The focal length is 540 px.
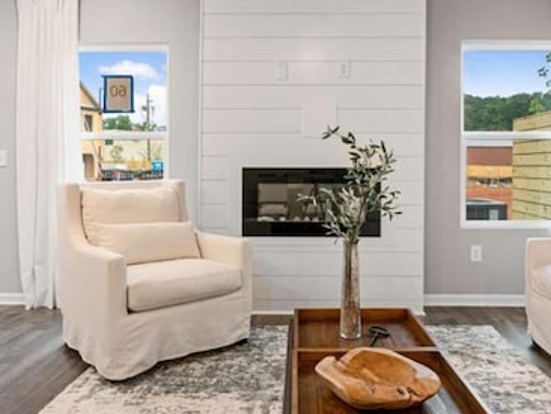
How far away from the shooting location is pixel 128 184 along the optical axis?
11.9 feet

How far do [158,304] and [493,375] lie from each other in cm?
173

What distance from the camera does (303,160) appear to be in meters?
3.97

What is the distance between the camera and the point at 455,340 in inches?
129

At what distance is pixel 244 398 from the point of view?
2.54m

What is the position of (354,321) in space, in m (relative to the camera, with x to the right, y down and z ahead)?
(0.32, 0.45, 2.20)

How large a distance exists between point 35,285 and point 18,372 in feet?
4.71

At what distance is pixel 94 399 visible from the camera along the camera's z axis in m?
2.58

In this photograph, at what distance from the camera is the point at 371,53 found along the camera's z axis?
3843 mm

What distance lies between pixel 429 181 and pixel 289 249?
1.20 metres

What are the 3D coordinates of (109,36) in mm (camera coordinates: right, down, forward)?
(-1286, -1327, 4241)

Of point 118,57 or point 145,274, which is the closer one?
point 145,274

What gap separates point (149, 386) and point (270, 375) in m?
0.58

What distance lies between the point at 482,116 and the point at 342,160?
1235mm

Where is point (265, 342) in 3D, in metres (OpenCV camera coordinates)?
(-0.05, 0.80, 3.31)

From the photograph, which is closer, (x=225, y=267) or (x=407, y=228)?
(x=225, y=267)

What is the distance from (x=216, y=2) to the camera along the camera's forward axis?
3.89 meters

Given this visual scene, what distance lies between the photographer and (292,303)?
401 centimetres

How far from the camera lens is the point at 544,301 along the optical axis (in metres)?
3.00

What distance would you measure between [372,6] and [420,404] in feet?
9.97

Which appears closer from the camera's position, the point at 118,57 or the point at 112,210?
the point at 112,210
